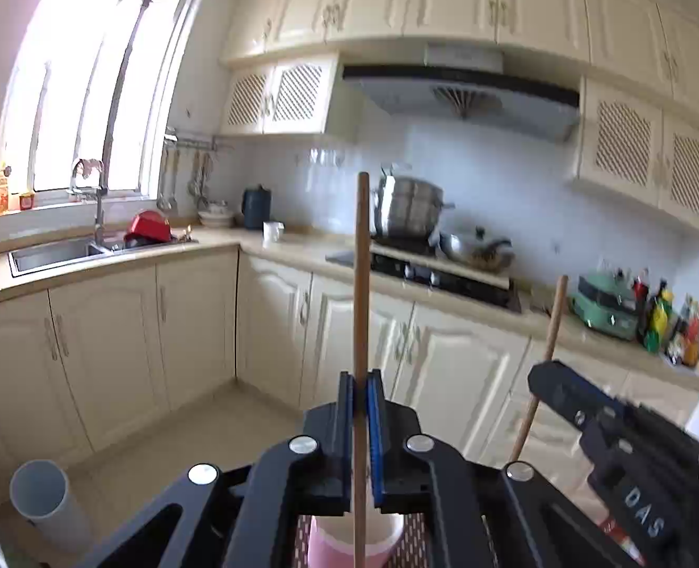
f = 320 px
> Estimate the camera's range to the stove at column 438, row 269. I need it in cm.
109.8
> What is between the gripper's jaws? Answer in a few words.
A thin wooden stick
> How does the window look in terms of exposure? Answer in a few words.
Overexposed, washed out to white
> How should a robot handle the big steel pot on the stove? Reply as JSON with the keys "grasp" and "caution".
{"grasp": "hold it by its side handles and keep it level", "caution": "it may be hot or full, so check before lifting"}
